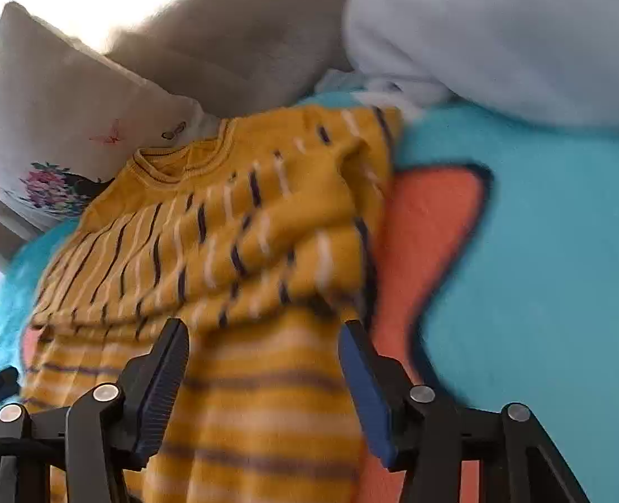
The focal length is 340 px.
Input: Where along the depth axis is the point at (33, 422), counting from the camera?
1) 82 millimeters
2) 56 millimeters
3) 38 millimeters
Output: 2)
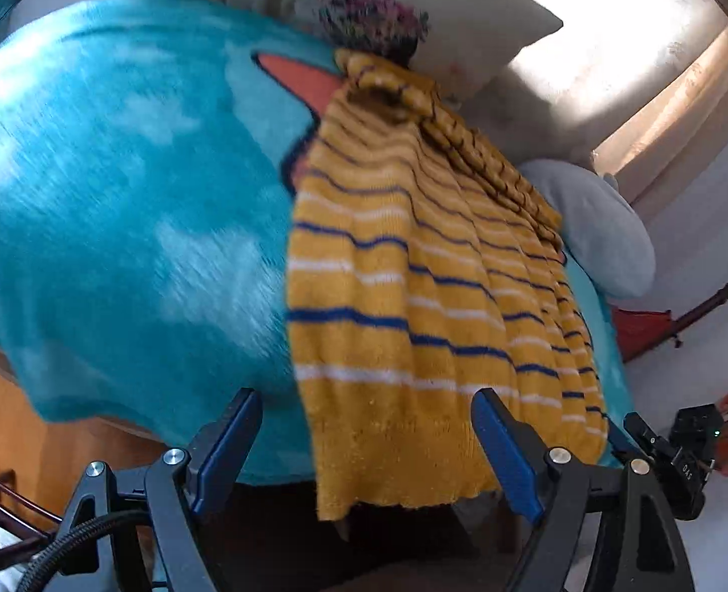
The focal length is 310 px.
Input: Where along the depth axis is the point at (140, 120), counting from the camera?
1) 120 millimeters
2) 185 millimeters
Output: 1)
